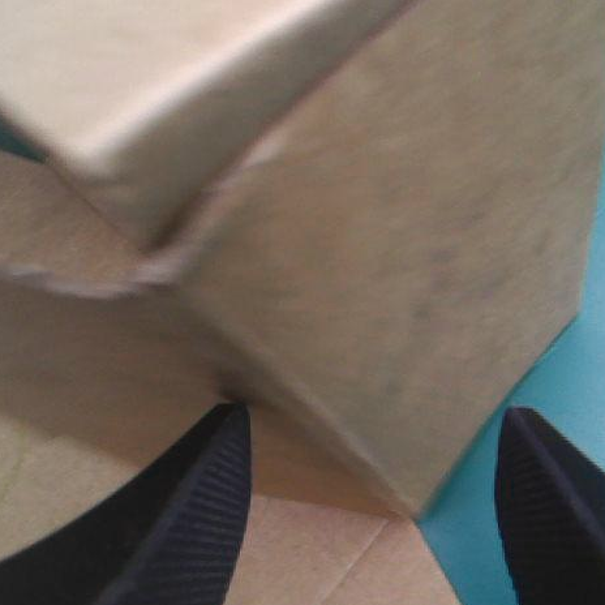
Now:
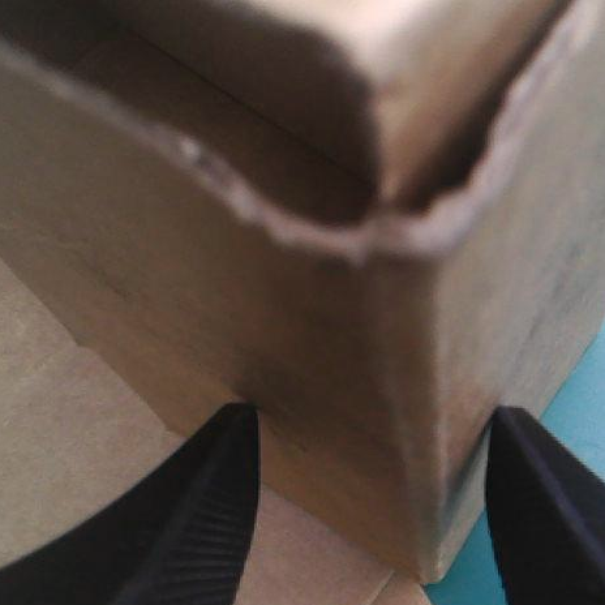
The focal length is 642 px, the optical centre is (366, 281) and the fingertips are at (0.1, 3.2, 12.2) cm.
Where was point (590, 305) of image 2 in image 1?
[527, 292]
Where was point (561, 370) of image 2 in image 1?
[522, 343]
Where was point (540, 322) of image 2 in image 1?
[431, 308]
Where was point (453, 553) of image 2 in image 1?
[423, 486]
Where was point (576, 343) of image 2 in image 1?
[537, 321]
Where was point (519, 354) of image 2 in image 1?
[412, 331]
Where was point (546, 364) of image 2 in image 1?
[483, 339]
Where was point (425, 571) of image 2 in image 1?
[395, 506]
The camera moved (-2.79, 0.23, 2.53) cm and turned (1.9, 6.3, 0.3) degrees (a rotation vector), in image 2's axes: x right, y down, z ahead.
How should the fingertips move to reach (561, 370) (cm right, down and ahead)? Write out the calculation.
In image 1: (522, 343)
Lens distortion: small
Corrected for the turn = (522, 343) rotated by (-1.9, -6.3, -0.3) degrees = (450, 362)
Parallax in x = 450 - 561 = -111 px
Pixels from centre = 450 - 366 = 84 px
Depth = (focal length * move right - pixels from centre * move ahead) / parallax = (642 * (-2.79) - 84 * 2.53) / (-111) = (-1791.18 - 212.52) / (-111) = -2003.7 / (-111) = 18.1 cm
Right of the camera = (x - centre x) * depth / focal length = (561 - 366) * 18.1 / 642 = 5.5 cm
Down from the camera = (y - centre y) * depth / focal length = (370 - 281) * 18.1 / 642 = 2.5 cm
From the fingertips = (right, down, depth) - fingertips = (5.5, 2.5, 18.1) - (0.1, 3.2, 12.2) = (5.4, -0.7, 5.9) cm
Is that point where the fingertips would close? no
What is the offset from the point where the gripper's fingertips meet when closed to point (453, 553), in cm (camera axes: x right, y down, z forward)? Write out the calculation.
In image 1: (423, 486)
Lens distortion: small
Corrected for the turn = (423, 486) rotated by (-1.9, -6.3, -0.3) degrees = (354, 509)
Parallax in x = 354 - 453 = -99 px
Pixels from centre = 354 - 366 = -12 px
Depth = (focal length * move right - pixels from centre * move ahead) / parallax = (642 * (-2.79) - (-12) * 2.53) / (-99) = (-1791.18 - (-30.36)) / (-99) = -1760.82 / (-99) = 17.8 cm
Right of the camera = (x - centre x) * depth / focal length = (453 - 366) * 17.8 / 642 = 2.4 cm
Down from the camera = (y - centre y) * depth / focal length = (553 - 281) * 17.8 / 642 = 7.5 cm
From the fingertips = (right, down, depth) - fingertips = (2.4, 7.5, 17.8) - (0.1, 3.2, 12.2) = (2.3, 4.3, 5.6) cm
Is that point where the fingertips would close? no
